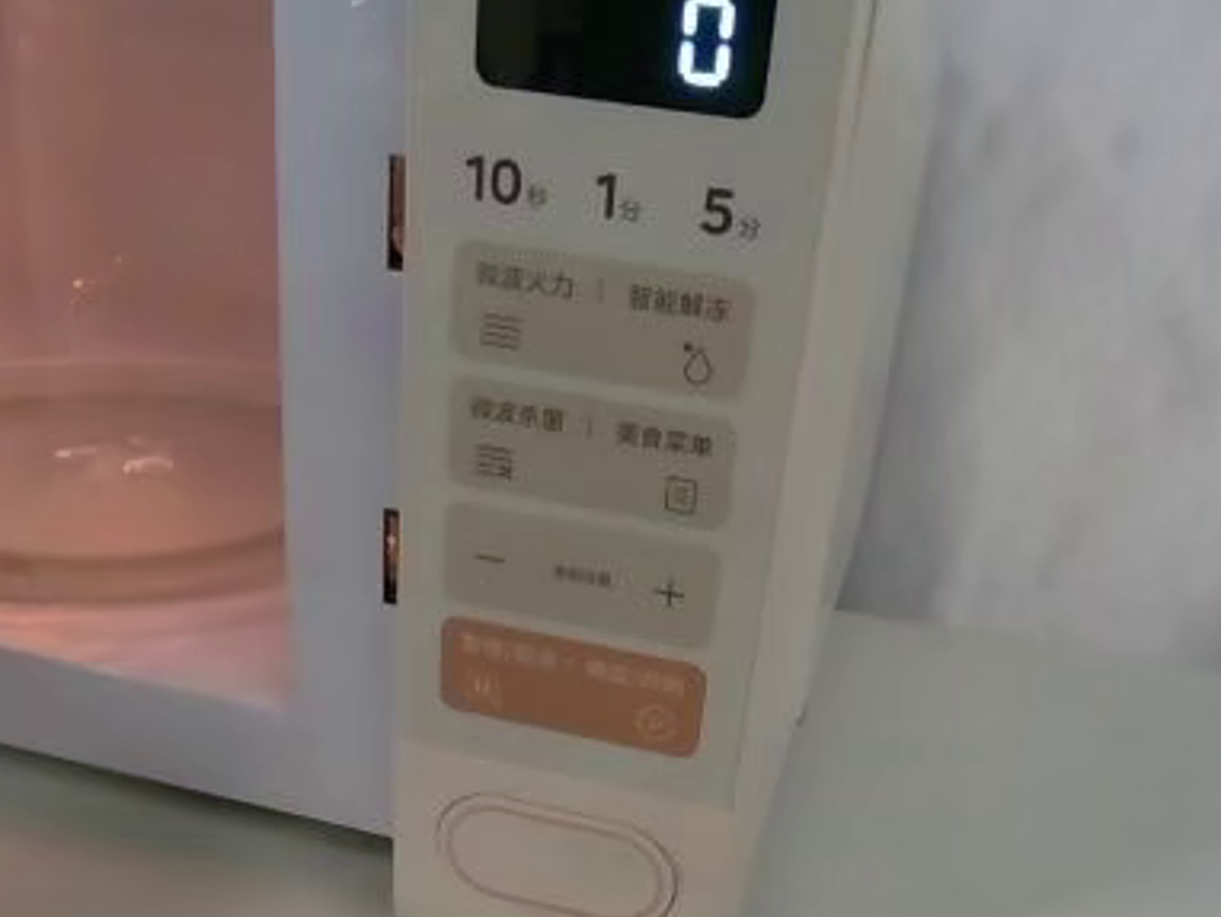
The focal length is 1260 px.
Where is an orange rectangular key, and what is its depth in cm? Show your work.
Location: (580, 688)
Endpoints: (442, 659), (705, 715)
Size in the image = √((705 − 442)² + (715 − 659)²) = 269 px
Actual size ≈ 5.9 cm
Distance = focal length × actual size / size in the image = 1260 × 5.9 / 269 = 27.6 cm
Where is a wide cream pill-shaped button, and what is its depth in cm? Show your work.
Location: (560, 867)
Endpoints: (435, 836), (676, 886)
Size in the image = √((676 − 435)² + (886 − 836)²) = 246 px
Actual size ≈ 5.8 cm
Distance = focal length × actual size / size in the image = 1260 × 5.8 / 246 = 29.7 cm
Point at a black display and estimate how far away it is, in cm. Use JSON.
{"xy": [624, 23], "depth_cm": 21.6}
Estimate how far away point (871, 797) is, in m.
0.416
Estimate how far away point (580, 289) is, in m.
0.237
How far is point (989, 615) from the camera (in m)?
0.622
